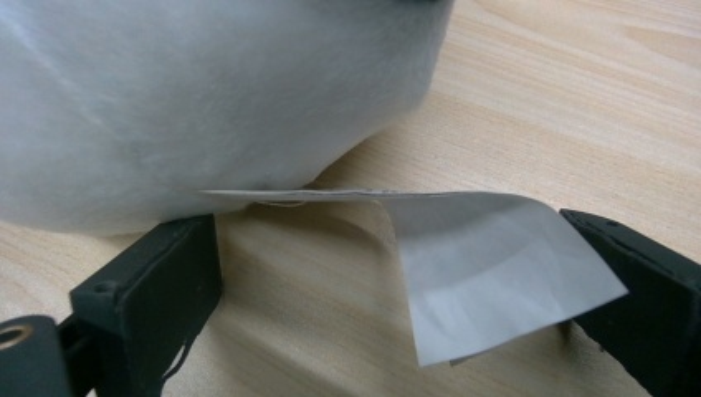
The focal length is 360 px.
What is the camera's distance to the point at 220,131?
0.219 feet

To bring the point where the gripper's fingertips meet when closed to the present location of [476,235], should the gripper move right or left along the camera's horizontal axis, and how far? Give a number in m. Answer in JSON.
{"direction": "right", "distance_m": 0.024}

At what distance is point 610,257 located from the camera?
73mm

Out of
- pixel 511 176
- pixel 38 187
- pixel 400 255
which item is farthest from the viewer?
pixel 511 176

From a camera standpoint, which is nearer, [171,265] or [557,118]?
[171,265]

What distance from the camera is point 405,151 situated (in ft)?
0.403

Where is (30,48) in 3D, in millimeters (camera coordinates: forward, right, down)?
(51, -45, -21)

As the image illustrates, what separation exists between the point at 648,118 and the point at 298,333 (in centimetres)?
14.0

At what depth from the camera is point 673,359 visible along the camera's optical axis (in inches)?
2.44

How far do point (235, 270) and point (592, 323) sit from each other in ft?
0.298

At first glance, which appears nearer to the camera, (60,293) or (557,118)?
(60,293)

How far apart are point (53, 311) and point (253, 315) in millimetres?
55

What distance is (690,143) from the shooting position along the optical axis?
4.77 inches

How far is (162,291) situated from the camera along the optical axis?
6.3 centimetres

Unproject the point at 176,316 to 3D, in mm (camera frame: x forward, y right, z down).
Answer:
(67, -32, 22)

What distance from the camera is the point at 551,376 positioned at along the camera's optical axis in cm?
9.1

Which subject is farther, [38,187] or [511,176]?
[511,176]

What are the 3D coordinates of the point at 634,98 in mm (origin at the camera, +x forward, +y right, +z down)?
(131, 105, -37)

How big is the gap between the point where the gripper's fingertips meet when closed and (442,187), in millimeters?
25

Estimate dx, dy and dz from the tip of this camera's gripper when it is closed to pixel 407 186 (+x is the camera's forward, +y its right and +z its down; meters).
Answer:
(0.004, 0.010, -0.013)

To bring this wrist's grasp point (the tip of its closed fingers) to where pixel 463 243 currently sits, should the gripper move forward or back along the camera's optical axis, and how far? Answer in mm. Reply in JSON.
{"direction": "back", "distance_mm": 19}

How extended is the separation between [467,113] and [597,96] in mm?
50

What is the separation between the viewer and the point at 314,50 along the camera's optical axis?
0.197ft

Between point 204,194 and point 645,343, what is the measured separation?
0.289 feet

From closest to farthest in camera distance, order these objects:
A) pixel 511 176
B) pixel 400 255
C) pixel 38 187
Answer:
pixel 38 187, pixel 400 255, pixel 511 176

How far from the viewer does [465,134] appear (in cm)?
12.5

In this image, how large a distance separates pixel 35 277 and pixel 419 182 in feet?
0.387
